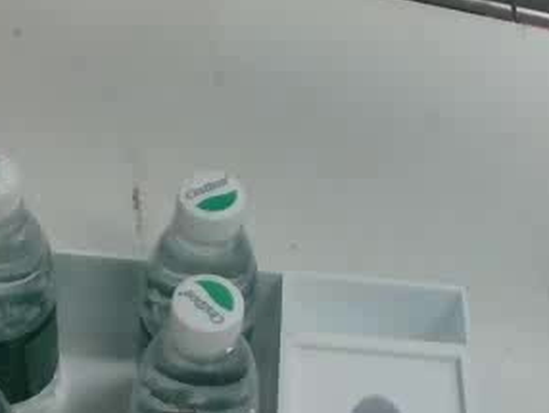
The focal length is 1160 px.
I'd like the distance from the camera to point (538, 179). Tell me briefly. About 83.3 cm.
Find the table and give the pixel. (407, 106)
